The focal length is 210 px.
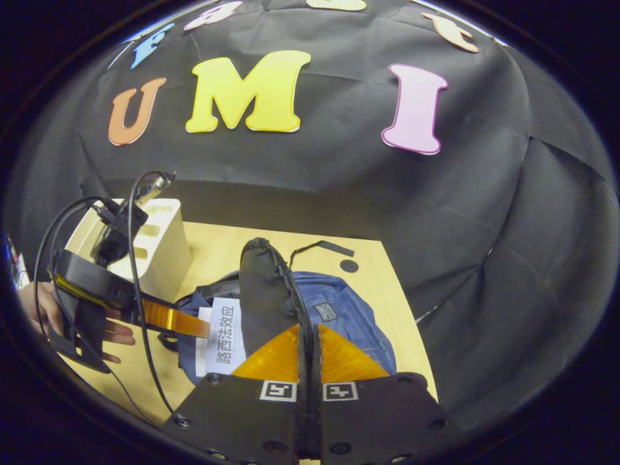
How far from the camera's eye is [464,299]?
26.35 inches

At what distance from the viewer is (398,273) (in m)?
0.762

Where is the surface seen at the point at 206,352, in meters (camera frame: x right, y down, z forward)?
(-0.189, 0.241, 0.290)

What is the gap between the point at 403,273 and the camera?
0.758m

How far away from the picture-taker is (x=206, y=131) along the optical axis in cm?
51.8

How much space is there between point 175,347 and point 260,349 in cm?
38.9

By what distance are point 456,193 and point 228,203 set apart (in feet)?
2.386

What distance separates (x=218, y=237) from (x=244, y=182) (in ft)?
0.748

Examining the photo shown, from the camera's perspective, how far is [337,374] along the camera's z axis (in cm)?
7.3

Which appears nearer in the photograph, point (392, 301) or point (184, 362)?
point (184, 362)

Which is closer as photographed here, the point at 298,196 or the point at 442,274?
the point at 298,196

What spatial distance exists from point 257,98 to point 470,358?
49.23 inches

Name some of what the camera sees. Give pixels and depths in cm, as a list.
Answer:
- bag (343, 316): 39.2 cm
- bookshelf (162, 245): 37.7 cm

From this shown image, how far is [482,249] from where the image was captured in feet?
2.012

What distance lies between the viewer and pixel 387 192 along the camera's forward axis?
587 mm

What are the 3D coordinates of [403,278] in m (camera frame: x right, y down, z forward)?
(0.372, 0.196, 0.769)

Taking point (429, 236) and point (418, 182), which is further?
point (429, 236)

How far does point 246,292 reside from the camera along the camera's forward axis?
0.179 meters
